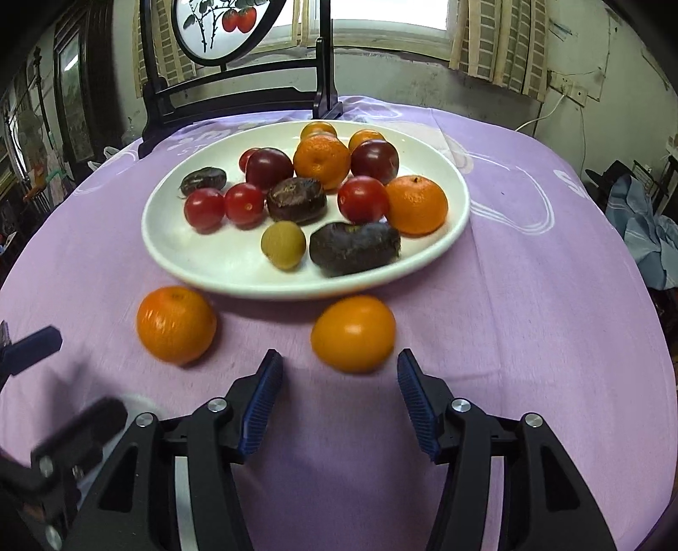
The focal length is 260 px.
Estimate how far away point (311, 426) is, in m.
0.106
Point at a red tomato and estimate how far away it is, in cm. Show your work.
Pixel: (363, 198)
Edge pixels: (337, 203), (388, 195)
Apparent span = sqrt((388 - 337)**2 + (203 - 195)**2) = 52 px
Physical span ~ 3.1 cm
Distance = focal length * physical span / apparent span = 260 * 3.1 / 52 = 15.5 cm
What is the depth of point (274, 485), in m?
0.087
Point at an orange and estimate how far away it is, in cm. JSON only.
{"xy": [175, 320], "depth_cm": 10.2}
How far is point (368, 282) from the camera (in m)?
0.111
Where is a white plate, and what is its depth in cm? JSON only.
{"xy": [227, 261], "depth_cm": 15.6}
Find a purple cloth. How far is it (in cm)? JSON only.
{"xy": [535, 314], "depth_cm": 13.5}
